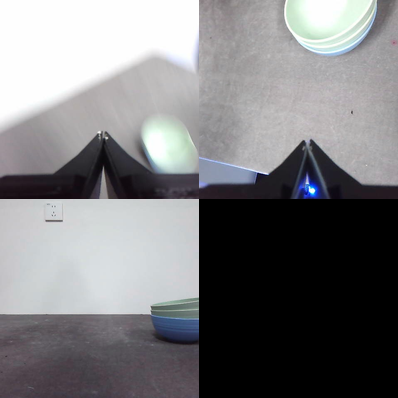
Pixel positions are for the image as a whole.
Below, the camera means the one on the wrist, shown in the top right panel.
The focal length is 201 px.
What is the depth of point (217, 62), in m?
0.43
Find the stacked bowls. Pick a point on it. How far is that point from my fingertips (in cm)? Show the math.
Where the fingertips would meet: pixel (307, 145), depth: about 13.4 cm
Stacked bowls: pixel (331, 22), depth: about 36.7 cm
Ahead = object depth - fingertip depth = 36.7 - 13.4 = 23.3 cm
Right of the fingertips: about 4.3 cm
Down from the fingertips: about -17.8 cm
Distance = sqrt(ahead^2 + right^2 + down^2) = sqrt(23.3^2 + 4.3^2 + (-17.8)^2) = 29.6 cm
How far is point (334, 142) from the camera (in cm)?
33.8
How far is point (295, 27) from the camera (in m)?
0.32
